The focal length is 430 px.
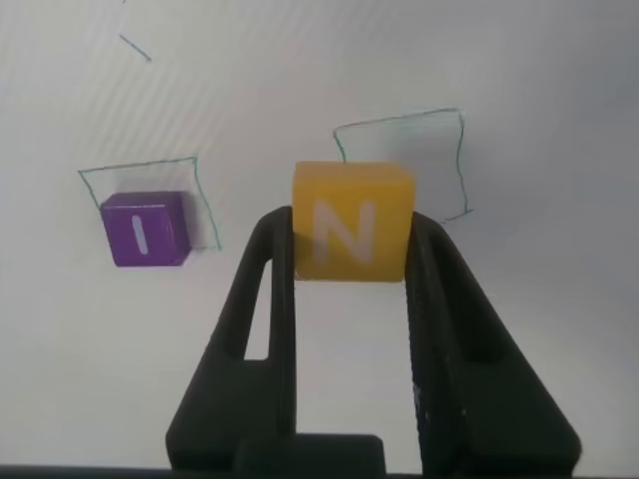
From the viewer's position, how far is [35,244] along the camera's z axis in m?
0.199

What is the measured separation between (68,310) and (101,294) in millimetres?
22

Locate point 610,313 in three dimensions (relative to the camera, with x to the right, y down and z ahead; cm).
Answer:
(14.0, 3.6, 20.7)

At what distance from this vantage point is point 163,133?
0.576ft

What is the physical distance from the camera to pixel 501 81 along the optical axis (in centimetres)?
16.4

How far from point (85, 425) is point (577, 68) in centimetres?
30.5

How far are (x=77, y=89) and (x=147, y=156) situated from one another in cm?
3.5

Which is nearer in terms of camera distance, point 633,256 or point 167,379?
point 633,256

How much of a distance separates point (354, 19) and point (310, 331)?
0.141 metres

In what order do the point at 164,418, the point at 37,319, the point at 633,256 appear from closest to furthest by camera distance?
the point at 633,256 → the point at 37,319 → the point at 164,418

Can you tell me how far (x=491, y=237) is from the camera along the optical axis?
0.192 m

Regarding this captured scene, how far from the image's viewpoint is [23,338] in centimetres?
22.4

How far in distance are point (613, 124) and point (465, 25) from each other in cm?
7.1

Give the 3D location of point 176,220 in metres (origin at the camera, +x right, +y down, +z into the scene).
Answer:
(-0.060, -0.008, 0.182)

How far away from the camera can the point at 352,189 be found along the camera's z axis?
0.109 meters

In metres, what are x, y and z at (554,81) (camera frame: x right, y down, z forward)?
(0.088, -0.059, 0.163)

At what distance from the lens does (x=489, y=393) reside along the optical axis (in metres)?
0.072

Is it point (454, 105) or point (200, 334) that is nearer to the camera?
point (454, 105)

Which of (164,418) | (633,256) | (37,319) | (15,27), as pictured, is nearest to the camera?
(15,27)

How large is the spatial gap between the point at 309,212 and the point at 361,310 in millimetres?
110

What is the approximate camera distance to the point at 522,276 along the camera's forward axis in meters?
0.200

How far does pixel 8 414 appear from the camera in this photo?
9.84 inches

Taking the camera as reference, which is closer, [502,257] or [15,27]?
[15,27]
